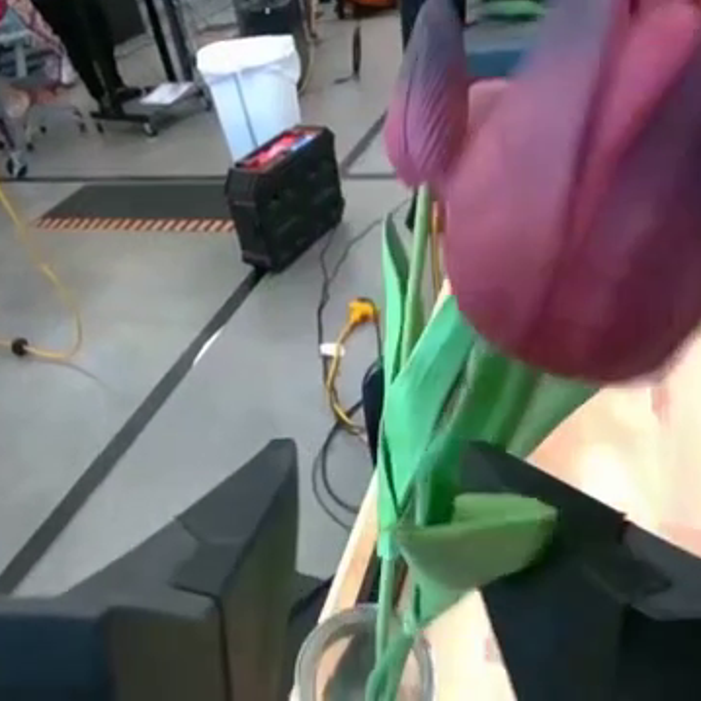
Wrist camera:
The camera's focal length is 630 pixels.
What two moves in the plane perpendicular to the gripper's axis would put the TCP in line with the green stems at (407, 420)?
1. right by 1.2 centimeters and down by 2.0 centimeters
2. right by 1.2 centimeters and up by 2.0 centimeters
1. right by 1.2 centimeters and down by 2.0 centimeters
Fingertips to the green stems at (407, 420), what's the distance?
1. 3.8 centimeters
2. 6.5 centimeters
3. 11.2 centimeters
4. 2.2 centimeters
2. 6.5 centimeters
